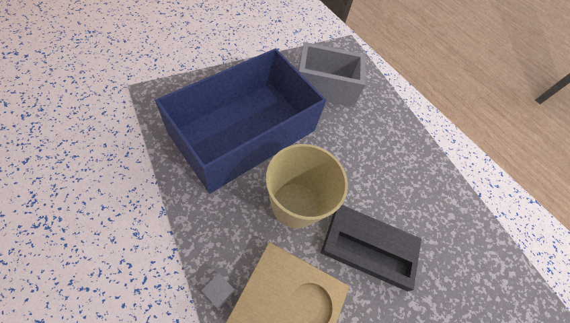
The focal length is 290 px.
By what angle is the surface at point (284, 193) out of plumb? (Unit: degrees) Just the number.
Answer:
90
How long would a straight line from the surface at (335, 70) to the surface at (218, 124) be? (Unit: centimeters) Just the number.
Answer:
21
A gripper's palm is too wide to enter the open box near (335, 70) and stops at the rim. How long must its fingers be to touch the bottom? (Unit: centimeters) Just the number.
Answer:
4
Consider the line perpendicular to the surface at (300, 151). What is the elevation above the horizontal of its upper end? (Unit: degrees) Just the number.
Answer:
10
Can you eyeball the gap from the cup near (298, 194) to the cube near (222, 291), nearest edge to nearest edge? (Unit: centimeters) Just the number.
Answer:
8
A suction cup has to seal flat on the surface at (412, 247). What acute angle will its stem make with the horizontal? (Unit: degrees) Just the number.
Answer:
90
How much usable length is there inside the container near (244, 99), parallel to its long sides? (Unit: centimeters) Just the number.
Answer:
17
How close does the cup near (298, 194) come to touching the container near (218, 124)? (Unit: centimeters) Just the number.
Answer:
3
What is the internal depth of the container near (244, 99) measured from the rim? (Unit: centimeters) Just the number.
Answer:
6
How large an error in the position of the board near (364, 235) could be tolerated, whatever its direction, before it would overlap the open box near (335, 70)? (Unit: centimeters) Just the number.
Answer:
17
